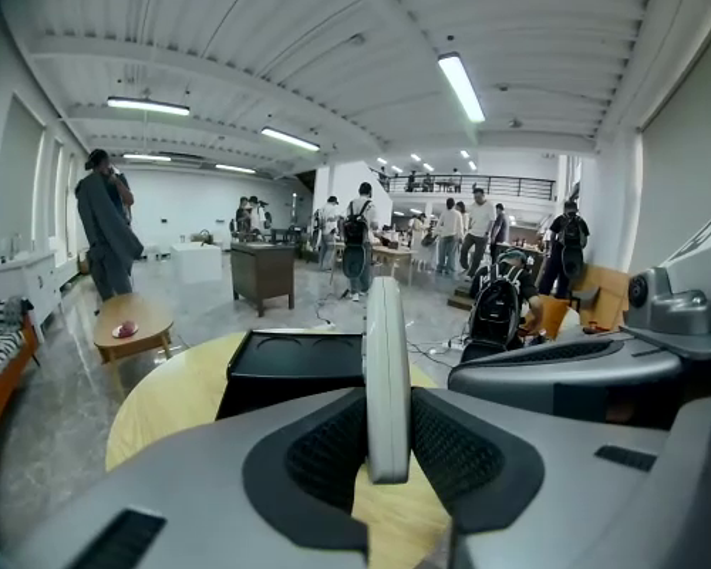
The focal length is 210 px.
Question: Compare the spot at pixel [346, 144] with the spot at pixel [199, 258]: which one is closer to the camera?
Answer: The spot at pixel [199, 258].

Question: Find the distance between the remote and the camera. If it isn't there, say unknown.
Answer: 0.10m.

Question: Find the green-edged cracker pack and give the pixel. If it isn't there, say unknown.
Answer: unknown

Question: What depth does the camera see the spot at pixel [538, 182] at?
Answer: 3.19m.

